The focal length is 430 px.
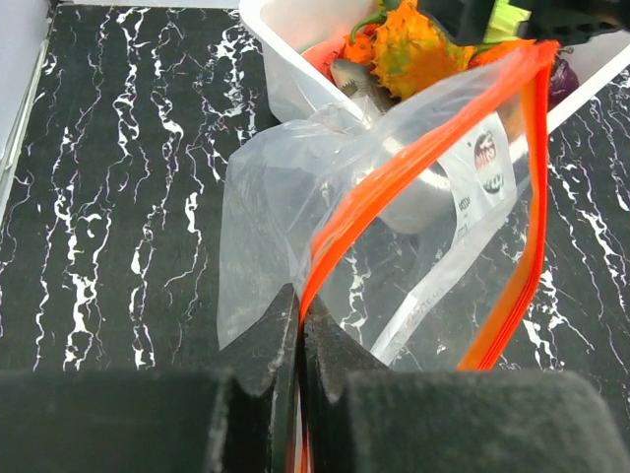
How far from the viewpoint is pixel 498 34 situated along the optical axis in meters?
0.46

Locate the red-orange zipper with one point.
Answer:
[410,163]

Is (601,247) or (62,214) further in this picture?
(601,247)

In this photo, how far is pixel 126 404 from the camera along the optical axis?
0.03m

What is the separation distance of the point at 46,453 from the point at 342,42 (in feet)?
1.91

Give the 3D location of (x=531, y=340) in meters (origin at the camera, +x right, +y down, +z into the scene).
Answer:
(0.233, 0.112, 0.459)

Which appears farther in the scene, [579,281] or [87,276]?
[579,281]

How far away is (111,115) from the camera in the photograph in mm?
535

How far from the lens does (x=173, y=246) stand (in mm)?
465

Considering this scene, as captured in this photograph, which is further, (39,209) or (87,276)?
(39,209)

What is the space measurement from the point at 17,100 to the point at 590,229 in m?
0.74

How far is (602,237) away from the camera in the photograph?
52.9 centimetres

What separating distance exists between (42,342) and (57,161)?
21.8 cm

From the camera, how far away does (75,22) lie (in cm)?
60.5

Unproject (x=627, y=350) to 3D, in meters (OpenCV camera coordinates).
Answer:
(0.343, 0.125, 0.466)

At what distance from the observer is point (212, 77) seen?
0.58m

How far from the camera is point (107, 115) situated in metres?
0.54

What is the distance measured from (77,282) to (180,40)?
1.230ft
